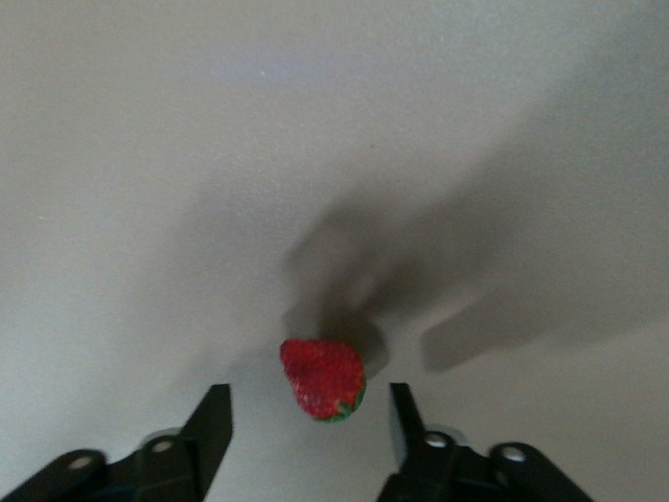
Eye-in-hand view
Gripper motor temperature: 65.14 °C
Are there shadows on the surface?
Yes, there are dark shadows on the surface.
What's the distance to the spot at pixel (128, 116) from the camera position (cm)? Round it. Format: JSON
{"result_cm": 15}
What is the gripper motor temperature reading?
65.14 °C
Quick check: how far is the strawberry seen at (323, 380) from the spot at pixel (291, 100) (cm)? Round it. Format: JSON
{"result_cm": 10}
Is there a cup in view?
No, there is no cup in view.
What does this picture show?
A red strawberry with a bit of green at one end lies on a plain pale surface between two black gripper fingers, with shadows falling across the surface.
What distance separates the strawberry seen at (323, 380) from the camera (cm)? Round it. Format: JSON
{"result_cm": 15}
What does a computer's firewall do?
It monitors network traffic and blocks connections that aren't allowed by its rules.
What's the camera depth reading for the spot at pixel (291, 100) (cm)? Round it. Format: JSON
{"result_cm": 14}
